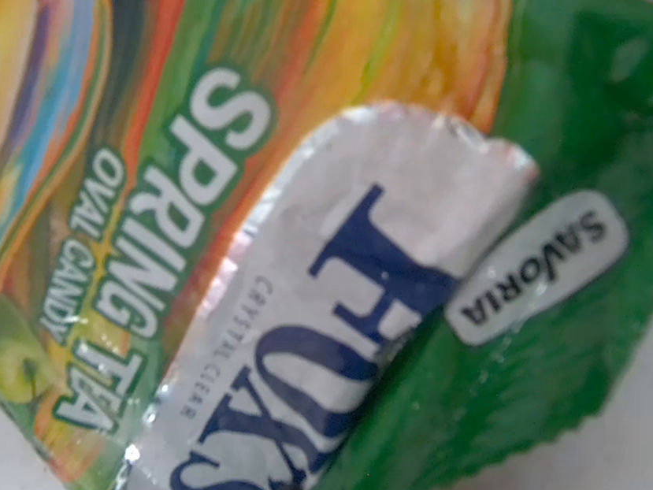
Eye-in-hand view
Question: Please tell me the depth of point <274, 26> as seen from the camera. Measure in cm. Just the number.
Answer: 7.2

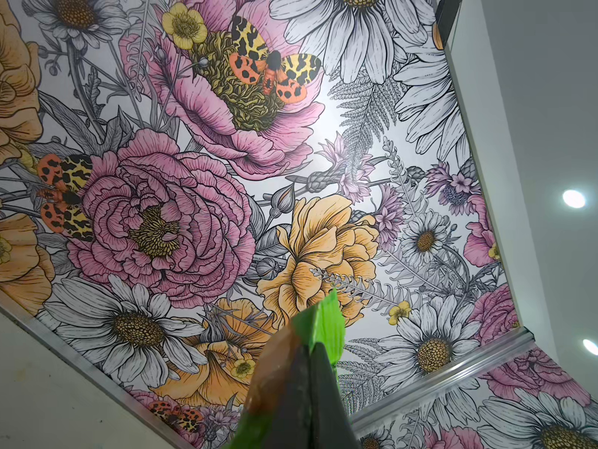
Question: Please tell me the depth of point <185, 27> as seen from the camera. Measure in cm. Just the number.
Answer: 40.1

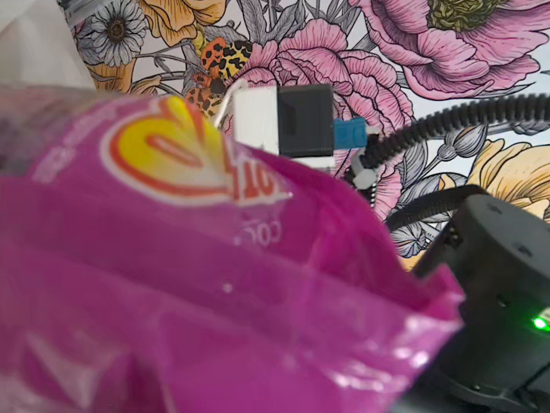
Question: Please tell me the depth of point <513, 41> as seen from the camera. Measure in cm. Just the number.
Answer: 58.4

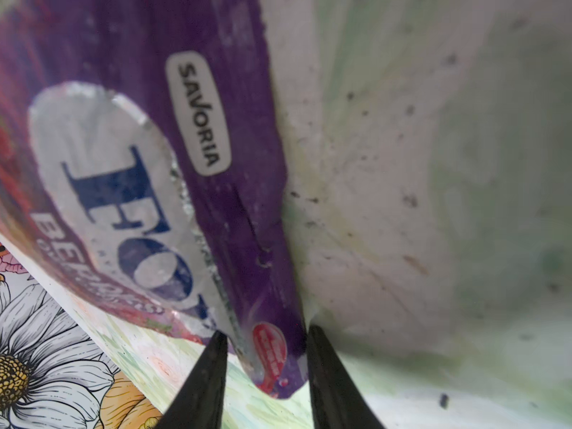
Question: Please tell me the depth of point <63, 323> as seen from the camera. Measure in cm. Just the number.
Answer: 46.4

